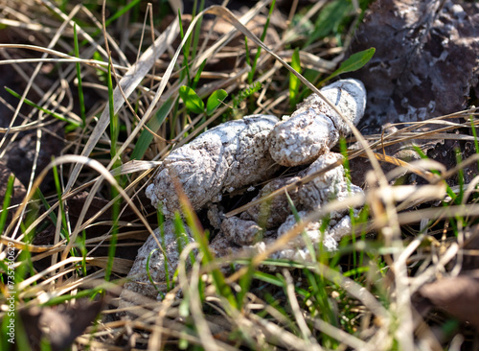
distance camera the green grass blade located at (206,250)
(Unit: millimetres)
179 millimetres
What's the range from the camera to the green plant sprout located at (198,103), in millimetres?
249 millimetres
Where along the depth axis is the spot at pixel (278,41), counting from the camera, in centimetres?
31.0 centimetres
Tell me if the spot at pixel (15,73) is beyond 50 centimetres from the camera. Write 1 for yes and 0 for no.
0
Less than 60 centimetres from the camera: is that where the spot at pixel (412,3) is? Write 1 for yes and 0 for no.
1
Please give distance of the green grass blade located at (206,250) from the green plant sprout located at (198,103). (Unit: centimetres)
8.8 centimetres
